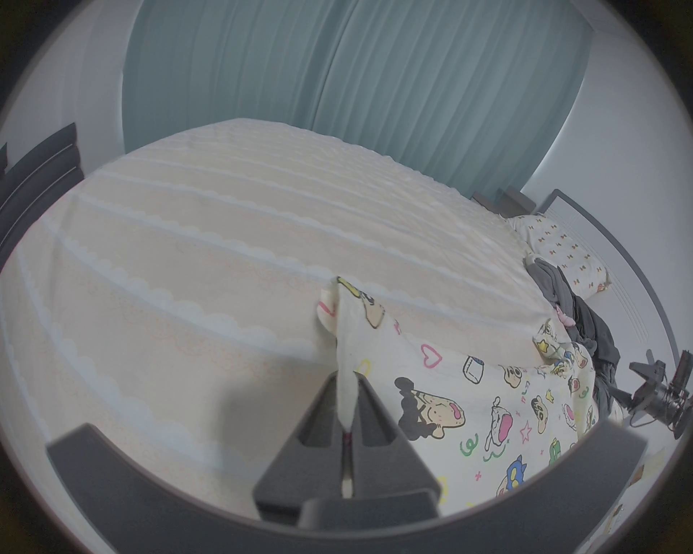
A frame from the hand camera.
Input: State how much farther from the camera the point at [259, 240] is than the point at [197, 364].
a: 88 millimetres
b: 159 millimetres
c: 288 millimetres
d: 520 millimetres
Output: a: 88 millimetres
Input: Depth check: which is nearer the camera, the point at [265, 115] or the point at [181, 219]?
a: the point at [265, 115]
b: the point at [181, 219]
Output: b: the point at [181, 219]
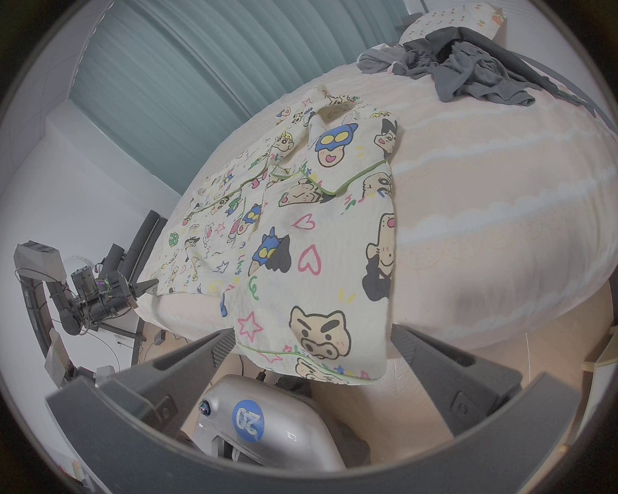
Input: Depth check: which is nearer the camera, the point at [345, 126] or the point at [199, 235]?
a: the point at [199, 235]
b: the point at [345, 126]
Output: b: the point at [345, 126]
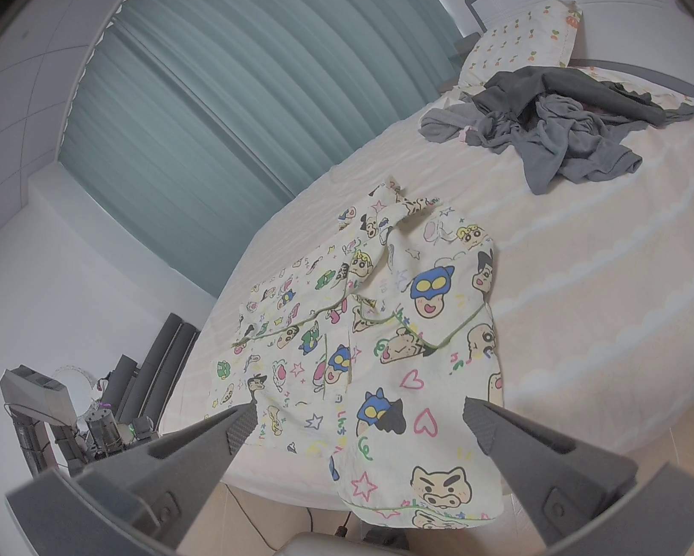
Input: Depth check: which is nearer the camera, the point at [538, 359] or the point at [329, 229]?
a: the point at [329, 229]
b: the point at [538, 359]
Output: b: the point at [538, 359]
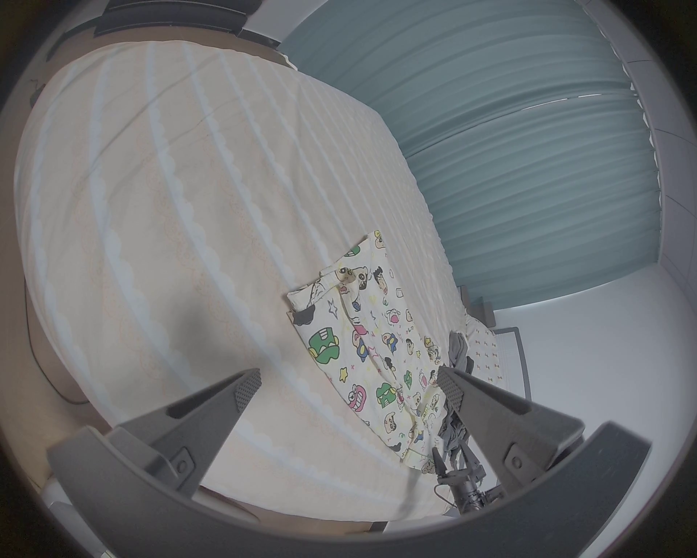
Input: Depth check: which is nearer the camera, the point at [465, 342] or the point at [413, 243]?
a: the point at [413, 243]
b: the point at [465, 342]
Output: a: the point at [413, 243]
